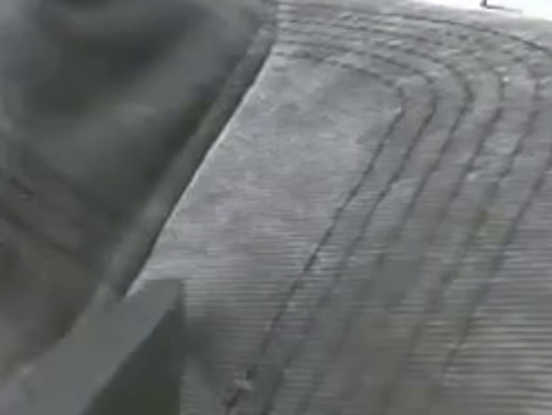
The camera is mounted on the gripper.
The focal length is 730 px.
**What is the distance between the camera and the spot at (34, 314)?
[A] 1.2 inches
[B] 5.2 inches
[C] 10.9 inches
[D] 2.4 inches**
B

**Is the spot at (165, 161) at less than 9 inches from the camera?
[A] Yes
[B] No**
A

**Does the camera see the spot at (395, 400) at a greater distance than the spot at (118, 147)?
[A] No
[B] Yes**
A

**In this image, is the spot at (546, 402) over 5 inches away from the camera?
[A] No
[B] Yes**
A

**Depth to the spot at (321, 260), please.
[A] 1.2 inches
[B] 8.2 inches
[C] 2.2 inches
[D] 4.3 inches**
D

